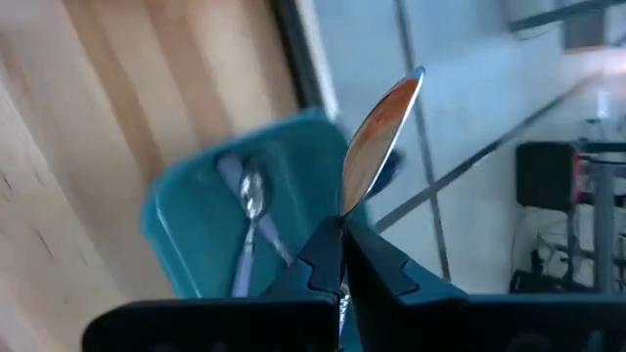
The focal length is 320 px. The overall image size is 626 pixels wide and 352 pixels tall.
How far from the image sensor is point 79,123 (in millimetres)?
195

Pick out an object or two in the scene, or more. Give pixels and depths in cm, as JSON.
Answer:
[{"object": "shiny spoon", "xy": [380, 137], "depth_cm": 9.7}]

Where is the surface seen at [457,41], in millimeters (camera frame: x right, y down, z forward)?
(854, -829, 1942)

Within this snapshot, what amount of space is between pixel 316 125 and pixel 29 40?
173mm

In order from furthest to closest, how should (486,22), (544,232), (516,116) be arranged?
(544,232), (516,116), (486,22)

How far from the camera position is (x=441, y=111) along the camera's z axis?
189.8 centimetres

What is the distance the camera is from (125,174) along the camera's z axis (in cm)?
21.2

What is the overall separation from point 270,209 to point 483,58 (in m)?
2.359

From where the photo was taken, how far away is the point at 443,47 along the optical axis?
1863 mm

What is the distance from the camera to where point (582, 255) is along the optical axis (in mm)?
2898

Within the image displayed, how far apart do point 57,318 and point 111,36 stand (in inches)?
7.15

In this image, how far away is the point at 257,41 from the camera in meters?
0.261

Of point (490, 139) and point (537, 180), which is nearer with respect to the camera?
point (490, 139)

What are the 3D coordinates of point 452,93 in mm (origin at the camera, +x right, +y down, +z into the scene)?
(825, -509, 1948)

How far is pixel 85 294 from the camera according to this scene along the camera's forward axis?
20.3cm

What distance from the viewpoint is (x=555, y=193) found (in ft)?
7.764

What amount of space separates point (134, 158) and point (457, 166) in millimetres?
2099

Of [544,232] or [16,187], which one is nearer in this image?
[16,187]
